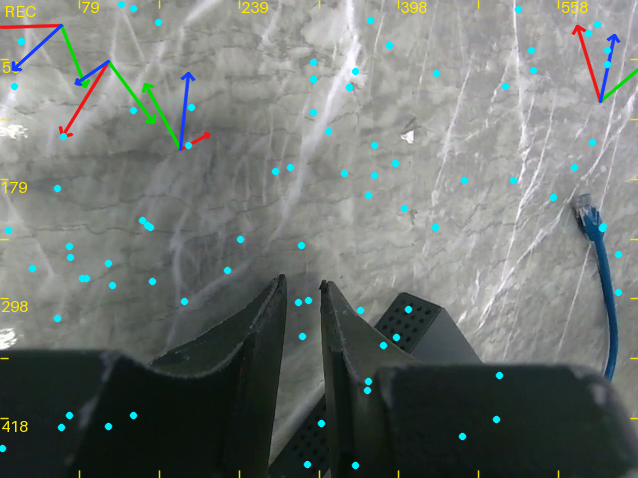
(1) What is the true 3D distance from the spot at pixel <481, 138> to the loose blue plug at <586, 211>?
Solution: 138 millimeters
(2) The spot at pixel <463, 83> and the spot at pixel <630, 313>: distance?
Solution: 318 millimeters
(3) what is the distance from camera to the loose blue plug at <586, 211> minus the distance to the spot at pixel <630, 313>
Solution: -83 millimeters
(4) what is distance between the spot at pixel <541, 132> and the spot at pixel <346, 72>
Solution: 149 millimeters
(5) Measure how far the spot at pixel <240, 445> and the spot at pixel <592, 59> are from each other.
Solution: 309 millimeters
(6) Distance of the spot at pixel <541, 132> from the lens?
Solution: 235 millimeters
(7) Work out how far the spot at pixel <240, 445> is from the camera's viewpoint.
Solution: 67 millimeters
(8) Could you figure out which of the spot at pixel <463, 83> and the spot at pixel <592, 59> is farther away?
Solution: the spot at pixel <592, 59>
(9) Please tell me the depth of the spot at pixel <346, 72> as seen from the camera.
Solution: 154 millimeters
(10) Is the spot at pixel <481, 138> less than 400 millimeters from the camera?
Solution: yes
